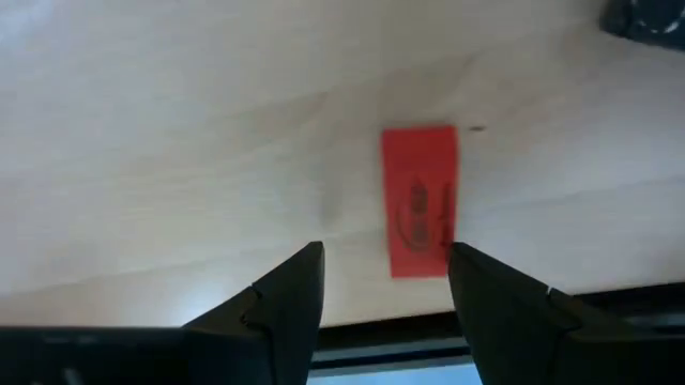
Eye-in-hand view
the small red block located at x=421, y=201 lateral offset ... right by 1.3 cm
